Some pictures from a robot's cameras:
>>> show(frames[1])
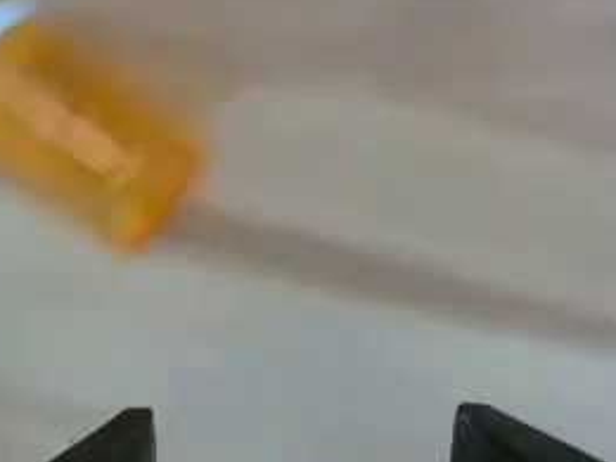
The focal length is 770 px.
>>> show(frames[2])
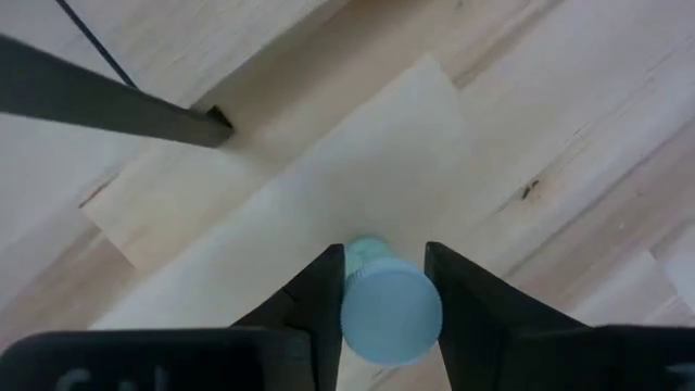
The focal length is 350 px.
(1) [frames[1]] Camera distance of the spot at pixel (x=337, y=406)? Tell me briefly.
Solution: Around 24.8cm.
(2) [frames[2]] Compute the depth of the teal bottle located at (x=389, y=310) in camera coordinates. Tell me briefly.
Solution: About 8.6cm.
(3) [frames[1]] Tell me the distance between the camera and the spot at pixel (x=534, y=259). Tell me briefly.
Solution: 23.4cm from the camera.
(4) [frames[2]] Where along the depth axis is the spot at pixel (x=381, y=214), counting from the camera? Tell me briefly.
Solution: 14.8cm from the camera.
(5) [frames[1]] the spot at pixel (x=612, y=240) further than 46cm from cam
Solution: Nope
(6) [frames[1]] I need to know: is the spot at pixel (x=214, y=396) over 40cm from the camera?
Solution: Nope
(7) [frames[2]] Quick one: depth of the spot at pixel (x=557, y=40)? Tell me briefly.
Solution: I'd say 14.8cm.
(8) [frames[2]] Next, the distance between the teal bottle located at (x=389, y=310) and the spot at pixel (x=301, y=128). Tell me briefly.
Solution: Straight line: 8.4cm.
